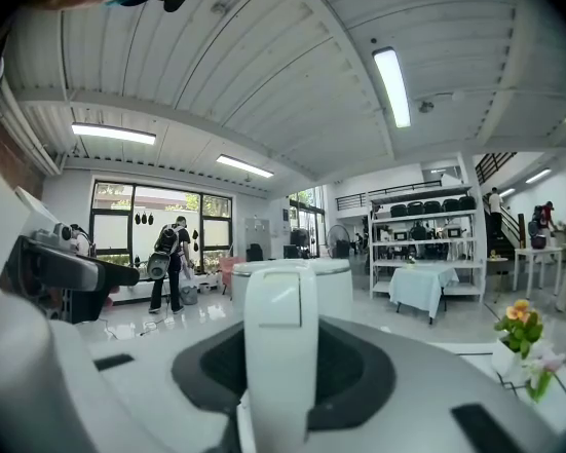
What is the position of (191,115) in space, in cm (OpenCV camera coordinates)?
(-123.4, -152.2, 171.7)

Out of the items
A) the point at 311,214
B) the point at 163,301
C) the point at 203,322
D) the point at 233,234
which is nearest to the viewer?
the point at 203,322

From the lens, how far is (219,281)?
374.4 cm

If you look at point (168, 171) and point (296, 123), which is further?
point (168, 171)

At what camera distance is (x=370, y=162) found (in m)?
2.98

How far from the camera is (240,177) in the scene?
3893 mm

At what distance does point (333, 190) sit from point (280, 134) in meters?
5.38

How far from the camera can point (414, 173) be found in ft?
18.95

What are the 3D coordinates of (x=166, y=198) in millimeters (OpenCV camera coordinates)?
(-2831, -722, 3313)

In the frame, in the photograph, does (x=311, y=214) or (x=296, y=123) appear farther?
(x=311, y=214)

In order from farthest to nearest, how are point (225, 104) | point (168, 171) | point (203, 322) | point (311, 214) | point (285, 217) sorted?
1. point (311, 214)
2. point (285, 217)
3. point (168, 171)
4. point (203, 322)
5. point (225, 104)

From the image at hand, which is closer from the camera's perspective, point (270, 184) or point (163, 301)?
point (163, 301)

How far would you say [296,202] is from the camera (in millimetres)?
5773

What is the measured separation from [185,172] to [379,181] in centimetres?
774.9

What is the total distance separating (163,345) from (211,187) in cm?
351.8

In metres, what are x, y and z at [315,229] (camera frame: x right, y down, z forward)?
(1.358, 0.119, 6.332)

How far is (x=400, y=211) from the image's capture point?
228.3 cm

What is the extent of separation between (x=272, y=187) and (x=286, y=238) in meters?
1.87

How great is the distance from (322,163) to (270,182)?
156.8 centimetres

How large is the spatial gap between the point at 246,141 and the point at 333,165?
203.9 centimetres

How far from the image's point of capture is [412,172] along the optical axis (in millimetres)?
5827

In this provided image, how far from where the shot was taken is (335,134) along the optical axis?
2312mm

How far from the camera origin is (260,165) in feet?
11.09
